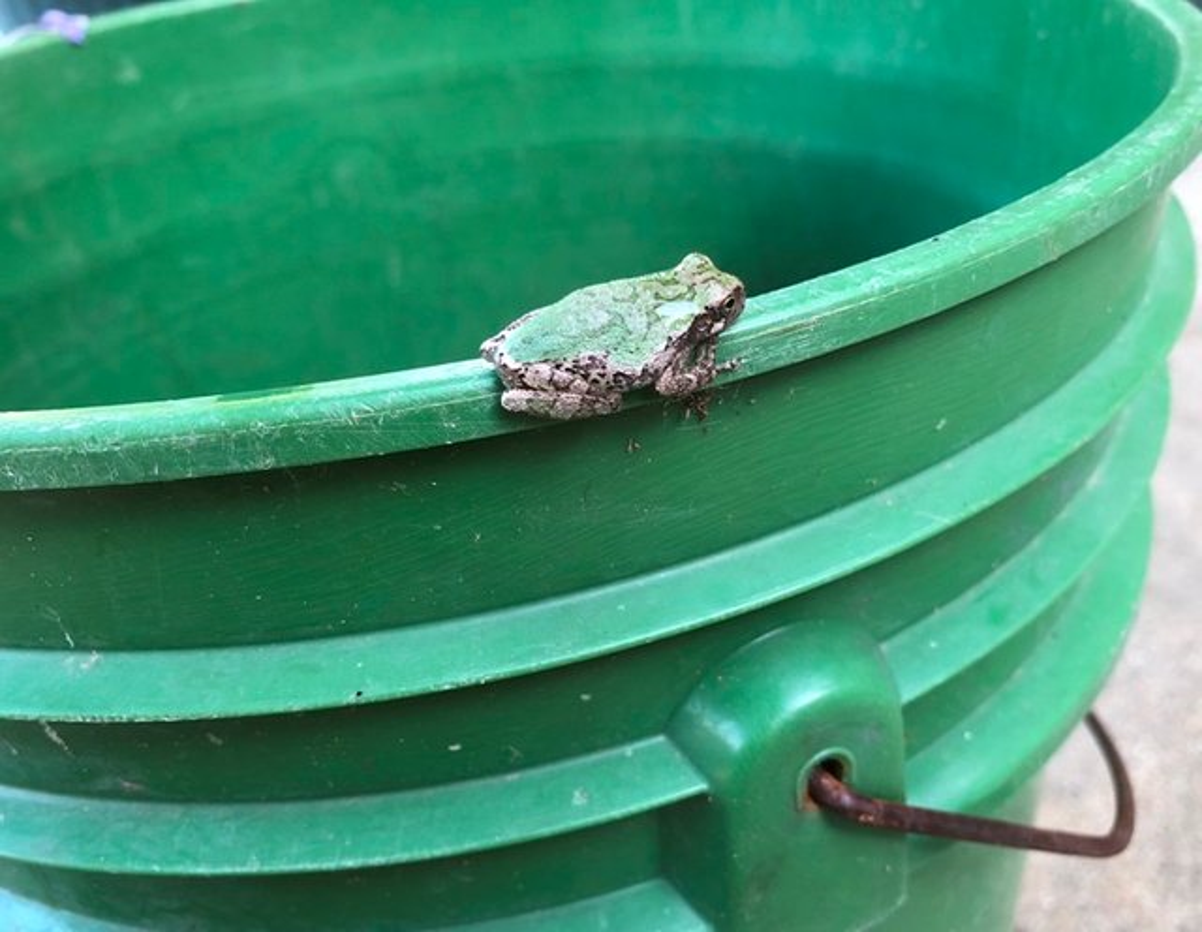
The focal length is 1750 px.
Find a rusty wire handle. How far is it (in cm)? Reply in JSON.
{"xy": [977, 825], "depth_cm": 34.8}
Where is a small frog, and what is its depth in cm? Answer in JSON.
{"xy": [618, 342], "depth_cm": 30.9}
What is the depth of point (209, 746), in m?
0.32
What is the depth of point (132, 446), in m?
0.28
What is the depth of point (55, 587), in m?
0.31
